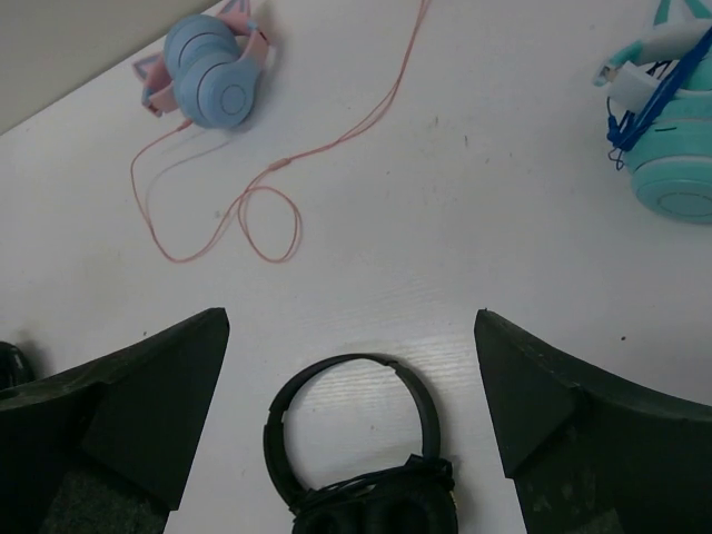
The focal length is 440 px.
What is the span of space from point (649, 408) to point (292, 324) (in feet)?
1.259

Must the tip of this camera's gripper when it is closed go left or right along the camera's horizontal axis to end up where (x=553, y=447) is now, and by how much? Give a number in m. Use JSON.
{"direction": "right", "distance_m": 0.044}

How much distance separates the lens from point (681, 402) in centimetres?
7.7

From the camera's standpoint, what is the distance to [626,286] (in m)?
0.316

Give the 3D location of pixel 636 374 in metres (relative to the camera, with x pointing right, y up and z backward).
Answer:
(0.190, -0.077, -0.303)

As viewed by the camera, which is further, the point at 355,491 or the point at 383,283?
the point at 383,283

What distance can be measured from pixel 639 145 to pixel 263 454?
401 mm

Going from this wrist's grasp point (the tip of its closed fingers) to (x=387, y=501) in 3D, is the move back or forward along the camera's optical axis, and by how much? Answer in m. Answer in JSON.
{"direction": "forward", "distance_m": 0.170}

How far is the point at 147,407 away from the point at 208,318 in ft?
0.132

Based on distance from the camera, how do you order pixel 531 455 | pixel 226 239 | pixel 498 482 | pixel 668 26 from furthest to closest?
1. pixel 226 239
2. pixel 498 482
3. pixel 668 26
4. pixel 531 455

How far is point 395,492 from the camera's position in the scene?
0.321 meters

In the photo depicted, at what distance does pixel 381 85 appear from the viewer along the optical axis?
444 mm

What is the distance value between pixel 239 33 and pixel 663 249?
1.583 ft

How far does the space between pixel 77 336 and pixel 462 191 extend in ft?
1.721

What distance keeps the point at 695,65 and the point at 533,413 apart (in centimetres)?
28.3

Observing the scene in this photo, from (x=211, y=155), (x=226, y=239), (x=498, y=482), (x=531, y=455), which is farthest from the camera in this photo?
(x=211, y=155)

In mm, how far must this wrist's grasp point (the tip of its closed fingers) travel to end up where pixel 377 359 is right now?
230

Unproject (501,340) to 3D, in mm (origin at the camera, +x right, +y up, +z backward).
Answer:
(38, -22, -123)

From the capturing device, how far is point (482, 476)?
332 millimetres

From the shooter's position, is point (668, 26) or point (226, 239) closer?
point (668, 26)

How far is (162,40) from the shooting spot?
0.617m

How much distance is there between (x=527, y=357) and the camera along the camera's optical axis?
10.1 centimetres

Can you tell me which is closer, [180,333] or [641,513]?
[641,513]

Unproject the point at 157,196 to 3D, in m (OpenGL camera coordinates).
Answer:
(-0.267, 0.086, -0.557)

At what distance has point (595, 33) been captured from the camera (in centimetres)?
36.2

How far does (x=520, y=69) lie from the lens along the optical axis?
1.261ft

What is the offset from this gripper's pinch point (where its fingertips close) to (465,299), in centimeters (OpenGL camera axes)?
(8.9, -1.1, -21.5)
